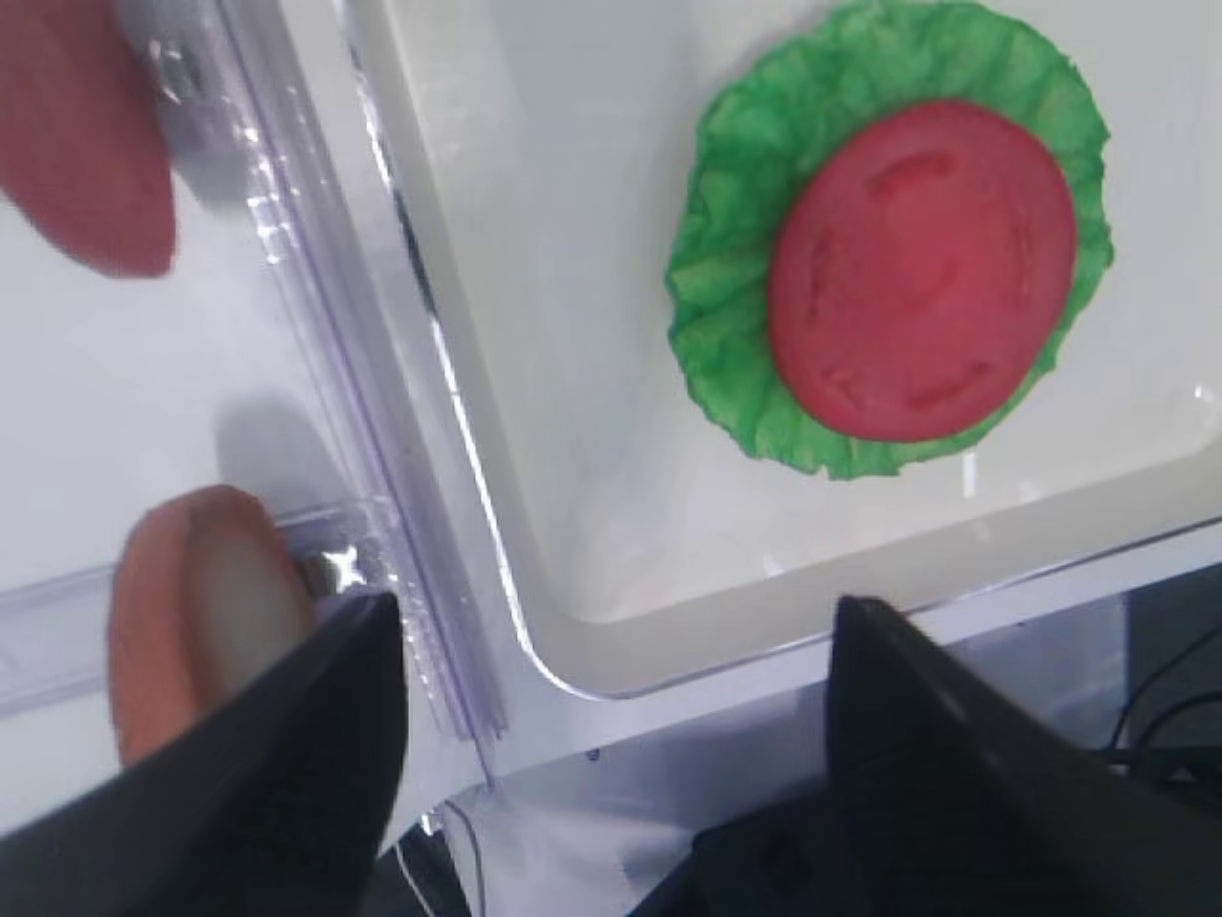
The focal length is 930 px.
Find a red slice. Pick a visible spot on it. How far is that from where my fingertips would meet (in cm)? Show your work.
Where the fingertips would meet: pixel (621, 632), depth ~ 12.1 cm
Red slice: pixel (923, 266), depth ~ 23.1 cm
Ahead = object depth - fingertip depth = 23.1 - 12.1 = 11.0 cm
Right of the fingertips ~ 7.5 cm
Down from the fingertips ~ -6.5 cm
Distance = sqrt(ahead**2 + right**2 + down**2) = sqrt(11.0**2 + 7.5**2 + (-6.5)**2) = 14.8 cm
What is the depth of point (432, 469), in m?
0.253
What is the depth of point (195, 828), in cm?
6.9
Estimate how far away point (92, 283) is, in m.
0.222
